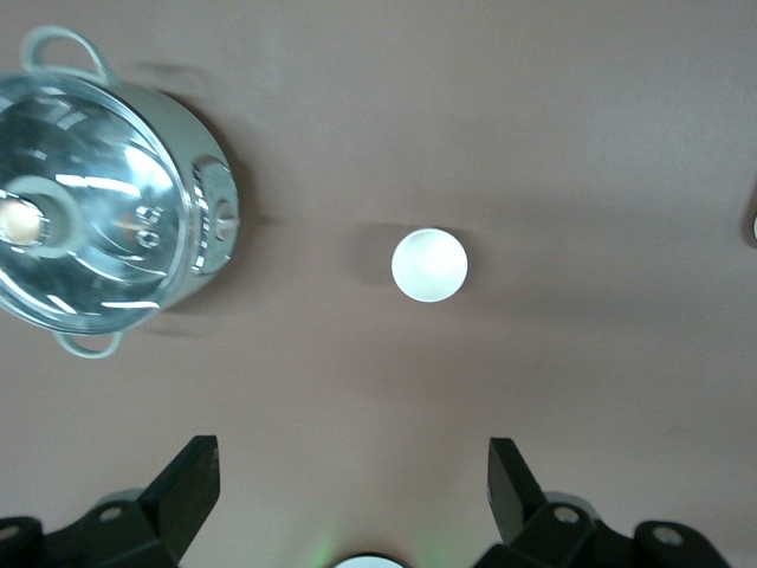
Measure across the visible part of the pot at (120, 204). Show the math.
Actual size ~ 26.3 cm
Edges: (13, 312), (163, 96)
Size in the image = sqrt((163 - 13)**2 + (312 - 96)**2) = 263 px
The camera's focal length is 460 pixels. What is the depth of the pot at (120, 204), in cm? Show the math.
Depth = focal length * actual size / size in the image = 460 * 26.3 / 263 = 46.0 cm
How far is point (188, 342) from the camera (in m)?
0.603
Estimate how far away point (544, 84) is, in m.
0.493
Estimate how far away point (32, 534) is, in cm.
10.1
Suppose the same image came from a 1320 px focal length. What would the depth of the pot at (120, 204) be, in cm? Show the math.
Depth = focal length * actual size / size in the image = 1320 * 26.3 / 263 = 132.0 cm
